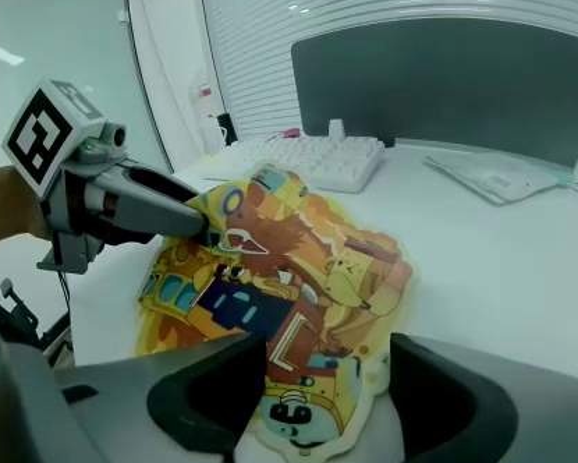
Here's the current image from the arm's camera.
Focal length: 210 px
distance from camera to the spot at pixel (412, 128)? Measure in centimetres. Round it.
36
Is it the case that the spot at pixel (358, 391) is closer to the camera than the spot at pixel (265, 239)? Answer yes or no.
yes
nearer the camera? the spot at pixel (410, 135) or the spot at pixel (176, 367)
spot at pixel (176, 367)
